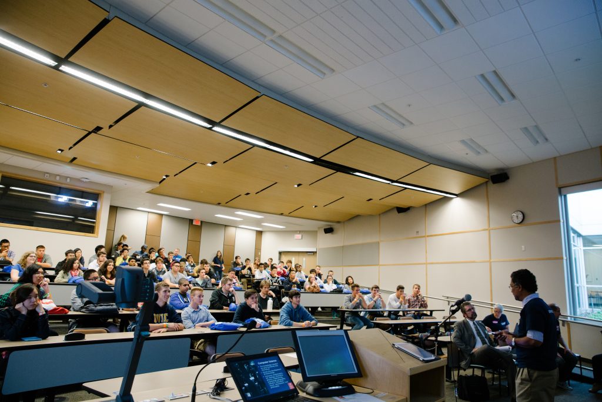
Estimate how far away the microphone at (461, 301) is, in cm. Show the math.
Edges: (450, 308), (471, 295)
Physical size across the line of sight ≈ 18.6 cm
Size in the image = sqrt((471 - 450)^2 + (308 - 295)^2) = 25 px
Focal length ≈ 380 px
Depth = focal length * physical size / size in the image = 380 * 18.6 / 25 = 282.7 cm
